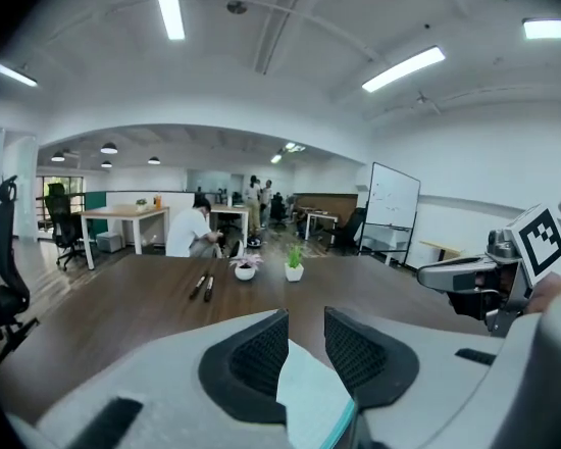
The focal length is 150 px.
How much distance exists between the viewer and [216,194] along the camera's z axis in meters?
3.78

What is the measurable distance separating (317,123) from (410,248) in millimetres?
3025

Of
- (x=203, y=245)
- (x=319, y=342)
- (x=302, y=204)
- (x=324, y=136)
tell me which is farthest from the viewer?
(x=302, y=204)

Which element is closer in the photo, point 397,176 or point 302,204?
point 397,176

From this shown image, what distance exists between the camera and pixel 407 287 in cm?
43.4

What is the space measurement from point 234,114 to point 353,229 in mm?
3149

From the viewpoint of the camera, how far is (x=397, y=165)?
8.216ft

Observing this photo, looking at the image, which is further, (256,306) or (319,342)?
(256,306)

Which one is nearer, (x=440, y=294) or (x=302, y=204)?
(x=440, y=294)

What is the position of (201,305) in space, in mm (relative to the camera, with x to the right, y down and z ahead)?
(-197, 193, 334)

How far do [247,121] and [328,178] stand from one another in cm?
329.3

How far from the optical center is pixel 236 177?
5.51 meters

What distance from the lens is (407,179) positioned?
1.96 meters

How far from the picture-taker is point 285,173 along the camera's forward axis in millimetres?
5557

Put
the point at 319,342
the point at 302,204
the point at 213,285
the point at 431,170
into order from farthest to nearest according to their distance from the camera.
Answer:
the point at 302,204 > the point at 431,170 > the point at 213,285 > the point at 319,342

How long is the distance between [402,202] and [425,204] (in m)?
0.56

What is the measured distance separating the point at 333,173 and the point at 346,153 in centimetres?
173.6

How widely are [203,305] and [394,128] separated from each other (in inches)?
161.34

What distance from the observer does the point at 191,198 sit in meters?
2.44

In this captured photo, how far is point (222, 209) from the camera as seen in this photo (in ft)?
8.95

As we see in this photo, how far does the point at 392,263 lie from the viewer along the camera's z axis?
96.91 inches

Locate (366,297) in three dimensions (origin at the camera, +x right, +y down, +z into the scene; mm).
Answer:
(257, 223, 393)

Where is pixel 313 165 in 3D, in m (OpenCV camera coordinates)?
(1.160, -2.142, 5.323)
